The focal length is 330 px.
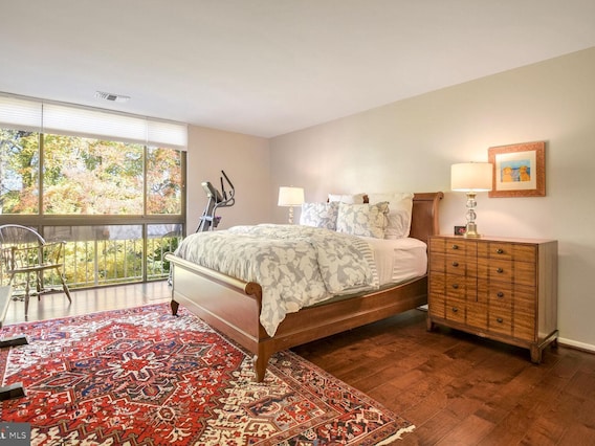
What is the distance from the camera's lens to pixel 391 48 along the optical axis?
106 inches

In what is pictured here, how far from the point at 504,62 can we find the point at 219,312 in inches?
128

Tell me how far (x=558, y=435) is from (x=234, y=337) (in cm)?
191

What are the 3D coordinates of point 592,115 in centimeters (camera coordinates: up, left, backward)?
(85, -233, -264)

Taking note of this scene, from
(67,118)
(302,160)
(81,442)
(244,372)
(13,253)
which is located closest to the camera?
(81,442)

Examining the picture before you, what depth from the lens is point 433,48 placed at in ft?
8.81

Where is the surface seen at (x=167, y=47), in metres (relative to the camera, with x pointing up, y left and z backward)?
(1.44, 1.07, -2.69)

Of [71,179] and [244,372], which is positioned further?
[71,179]

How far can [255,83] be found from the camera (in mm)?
3440

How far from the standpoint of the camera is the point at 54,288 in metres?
4.12

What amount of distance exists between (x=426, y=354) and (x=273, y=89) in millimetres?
2989

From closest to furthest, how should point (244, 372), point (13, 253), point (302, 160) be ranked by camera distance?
point (244, 372) → point (13, 253) → point (302, 160)

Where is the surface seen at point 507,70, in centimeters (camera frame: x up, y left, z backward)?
(141, -195, -309)

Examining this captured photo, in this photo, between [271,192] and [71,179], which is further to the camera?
[271,192]

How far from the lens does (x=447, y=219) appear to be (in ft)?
11.7

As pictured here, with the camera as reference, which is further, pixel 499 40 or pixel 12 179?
pixel 12 179

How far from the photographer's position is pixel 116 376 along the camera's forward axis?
2.15 m

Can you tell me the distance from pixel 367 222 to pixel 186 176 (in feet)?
10.2

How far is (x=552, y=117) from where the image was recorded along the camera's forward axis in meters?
2.84

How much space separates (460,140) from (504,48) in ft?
3.09

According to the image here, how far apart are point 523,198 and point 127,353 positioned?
3608 mm

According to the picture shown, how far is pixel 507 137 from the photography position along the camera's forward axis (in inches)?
122

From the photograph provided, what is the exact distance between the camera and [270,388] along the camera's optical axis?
79.9 inches
